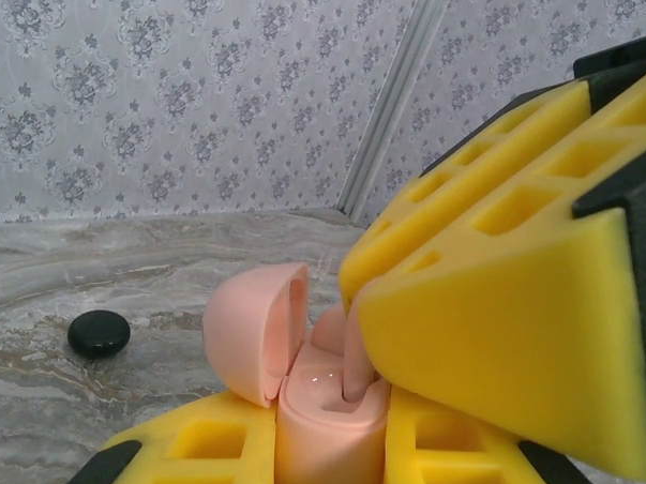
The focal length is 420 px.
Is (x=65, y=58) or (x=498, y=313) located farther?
(x=65, y=58)

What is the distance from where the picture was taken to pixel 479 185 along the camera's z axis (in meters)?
0.077

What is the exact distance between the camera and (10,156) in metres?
0.446

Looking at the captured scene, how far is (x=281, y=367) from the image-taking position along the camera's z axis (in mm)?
76

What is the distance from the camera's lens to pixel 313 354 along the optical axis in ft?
0.277

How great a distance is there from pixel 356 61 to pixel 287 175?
0.232 meters

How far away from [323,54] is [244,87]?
15.4 cm

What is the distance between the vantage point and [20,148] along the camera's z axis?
44.8 centimetres

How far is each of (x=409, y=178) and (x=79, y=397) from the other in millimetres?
700

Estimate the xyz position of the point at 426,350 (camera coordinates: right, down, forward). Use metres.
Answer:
(0.014, 0.015, 0.058)

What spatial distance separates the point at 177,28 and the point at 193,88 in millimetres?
76

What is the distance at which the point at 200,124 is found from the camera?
58.8 centimetres

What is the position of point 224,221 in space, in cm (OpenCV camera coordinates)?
(-15.6, -3.3, 66.1)

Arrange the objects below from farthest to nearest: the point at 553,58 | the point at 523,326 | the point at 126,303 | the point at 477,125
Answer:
the point at 477,125 > the point at 553,58 > the point at 126,303 > the point at 523,326

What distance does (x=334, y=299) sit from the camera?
22.64 inches

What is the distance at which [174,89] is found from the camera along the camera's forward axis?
1.750 ft

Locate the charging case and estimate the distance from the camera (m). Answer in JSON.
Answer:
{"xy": [253, 330], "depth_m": 0.067}

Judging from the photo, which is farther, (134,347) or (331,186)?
(331,186)
